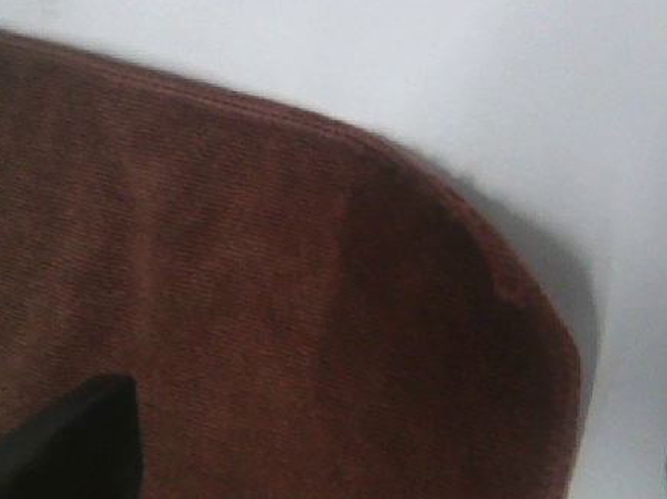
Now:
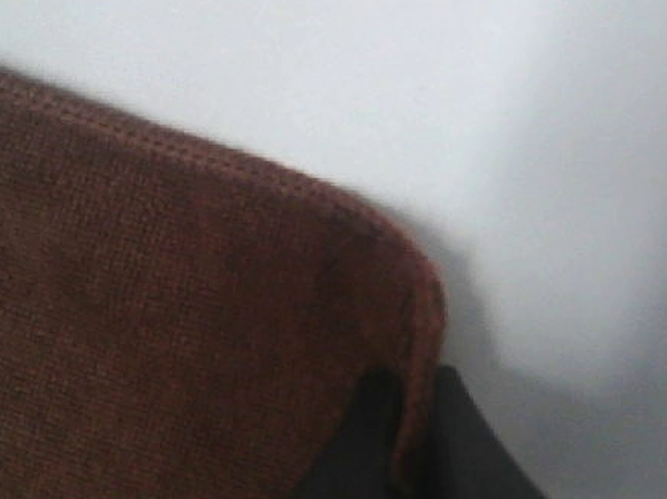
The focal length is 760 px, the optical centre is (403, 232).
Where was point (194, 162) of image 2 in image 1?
[261, 117]
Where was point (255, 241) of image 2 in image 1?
[311, 176]
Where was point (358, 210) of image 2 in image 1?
[387, 146]
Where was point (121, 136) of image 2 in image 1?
[208, 102]
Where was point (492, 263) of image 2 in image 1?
[496, 182]
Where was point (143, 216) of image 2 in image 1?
[229, 163]
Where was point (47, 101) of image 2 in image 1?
[156, 81]
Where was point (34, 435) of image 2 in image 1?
[160, 333]
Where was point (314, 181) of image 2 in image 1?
[350, 128]
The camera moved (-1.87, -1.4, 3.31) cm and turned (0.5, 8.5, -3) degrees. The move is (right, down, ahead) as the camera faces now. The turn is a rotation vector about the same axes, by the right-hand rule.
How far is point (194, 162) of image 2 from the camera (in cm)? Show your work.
Same point in image 1: (261, 117)
Lens distortion: small
Corrected for the turn = (261, 117) rotated by (-0.5, -8.5, 3) degrees = (147, 109)
Parallax in y = 109 - 162 = -53 px
Pixels from centre = 109 - 232 = -123 px
Depth = (focal length * move down - pixels from centre * move ahead) / parallax = (760 * (-1.4) - (-123) * 3.31) / (-53) = (-1064 - (-407.13)) / (-53) = -656.87 / (-53) = 12.4 cm
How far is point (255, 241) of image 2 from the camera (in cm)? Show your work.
Same point in image 1: (311, 176)
Lens distortion: small
Corrected for the turn = (311, 176) rotated by (-0.5, -8.5, 3) degrees = (197, 173)
Parallax in y = 173 - 241 = -68 px
Pixels from centre = 173 - 232 = -59 px
Depth = (focal length * move down - pixels from centre * move ahead) / parallax = (760 * (-1.4) - (-59) * 3.31) / (-68) = (-1064 - (-195.29)) / (-68) = -868.71 / (-68) = 12.8 cm
